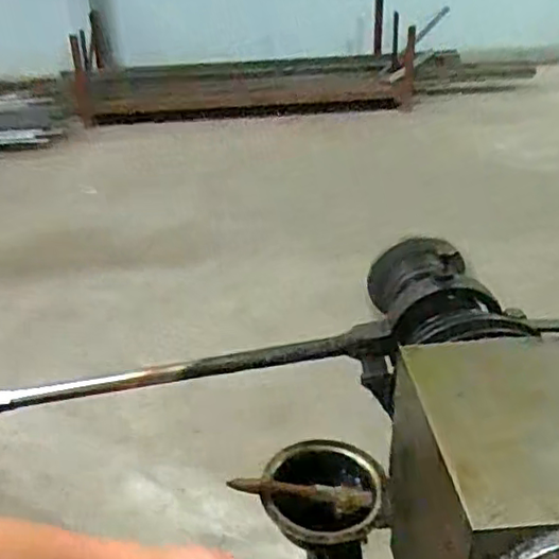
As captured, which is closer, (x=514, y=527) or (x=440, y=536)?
(x=514, y=527)

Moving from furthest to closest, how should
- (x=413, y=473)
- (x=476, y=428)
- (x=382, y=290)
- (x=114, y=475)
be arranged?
(x=114, y=475) > (x=382, y=290) > (x=413, y=473) > (x=476, y=428)

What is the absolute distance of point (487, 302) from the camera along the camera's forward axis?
25.08 inches

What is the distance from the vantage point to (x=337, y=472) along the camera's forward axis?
743 mm

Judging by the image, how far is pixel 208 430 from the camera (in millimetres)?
1896

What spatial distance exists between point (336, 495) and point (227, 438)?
120.4 cm

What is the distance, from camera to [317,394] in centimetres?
181.9

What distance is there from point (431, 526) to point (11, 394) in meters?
0.400

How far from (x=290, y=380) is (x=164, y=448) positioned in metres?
0.401

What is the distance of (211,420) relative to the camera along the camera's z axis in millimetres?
1907

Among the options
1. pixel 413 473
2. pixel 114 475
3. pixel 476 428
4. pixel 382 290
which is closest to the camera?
pixel 476 428

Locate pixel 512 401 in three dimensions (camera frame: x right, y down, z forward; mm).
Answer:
(166, 87, 483)

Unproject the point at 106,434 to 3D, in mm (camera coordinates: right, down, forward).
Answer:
(-493, 442, 1915)

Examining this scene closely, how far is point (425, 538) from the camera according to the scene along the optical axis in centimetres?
50.9

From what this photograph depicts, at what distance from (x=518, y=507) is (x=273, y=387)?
1.496 m

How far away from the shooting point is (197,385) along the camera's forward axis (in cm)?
193.1

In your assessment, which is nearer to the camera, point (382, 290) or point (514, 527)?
point (514, 527)

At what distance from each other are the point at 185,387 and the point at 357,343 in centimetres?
134.6

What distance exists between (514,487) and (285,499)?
0.356 meters

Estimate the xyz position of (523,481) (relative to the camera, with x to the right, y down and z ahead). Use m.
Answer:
(0.148, 0.123, 0.412)

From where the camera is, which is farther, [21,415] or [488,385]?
[21,415]

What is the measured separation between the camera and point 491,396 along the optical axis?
48.7 cm

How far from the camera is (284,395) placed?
1.858 metres
